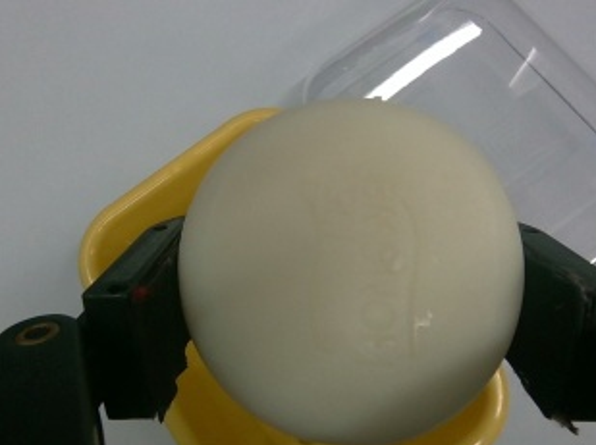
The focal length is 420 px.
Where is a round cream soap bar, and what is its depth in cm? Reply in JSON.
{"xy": [350, 255], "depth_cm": 6.9}
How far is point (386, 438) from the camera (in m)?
0.07
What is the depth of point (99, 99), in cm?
19.1
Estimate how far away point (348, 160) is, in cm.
7.2
